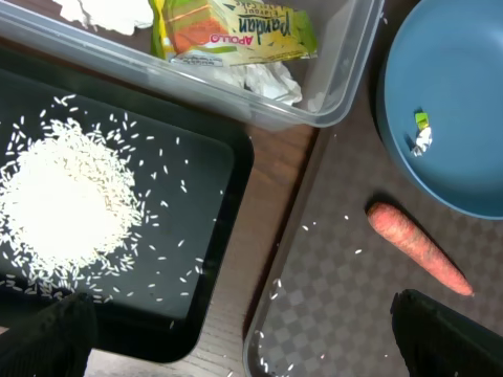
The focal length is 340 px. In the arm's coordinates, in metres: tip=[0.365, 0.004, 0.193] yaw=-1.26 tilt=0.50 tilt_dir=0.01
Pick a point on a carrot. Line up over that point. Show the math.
Carrot: pixel (391, 223)
Spot straight below the gripper: (203, 233)
Offset right in the picture ≈ 0.158 m
Offset up in the picture ≈ 0.010 m
Picture right, in the arm's axes = (cos(yaw), sin(yaw)) = (cos(-1.26), sin(-1.26)) = (0.306, -0.952)
Picture up, in the arm's axes = (-sin(yaw), cos(yaw)) = (0.952, 0.306)
Move = offset right × picture right + offset up × picture up = 0.158 × (0.306, -0.952) + 0.010 × (0.952, 0.306) = (0.058, -0.147) m
Goal = tip + move = (0.365, 0.004) + (0.058, -0.147) = (0.423, -0.143) m
Distance to move = √(0.058² + (-0.147)²) = 0.158 m
Lined up to begin with (within 0.02 m)? 0.158 ≥ 0.02, so no
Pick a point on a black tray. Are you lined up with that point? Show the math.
Black tray: pixel (9, 85)
Spot straight below the gripper: (203, 233)
Offset right in the picture ≈ -0.155 m
Offset up in the picture ≈ 0.119 m
Picture right, in the arm's axes = (cos(yaw), sin(yaw)) = (cos(-1.26), sin(-1.26)) = (0.306, -0.952)
Picture up, in the arm's axes = (-sin(yaw), cos(yaw)) = (0.952, 0.306)
Move = offset right × picture right + offset up × picture up = -0.155 × (0.306, -0.952) + 0.119 × (0.952, 0.306) = (0.066, 0.184) m
Goal = tip + move = (0.365, 0.004) + (0.066, 0.184) = (0.431, 0.188) m
Distance to move = √(0.066² + 0.184²) = 0.195 m
Lined up (within 0.02 m)? 0.195 ≥ 0.02, so no
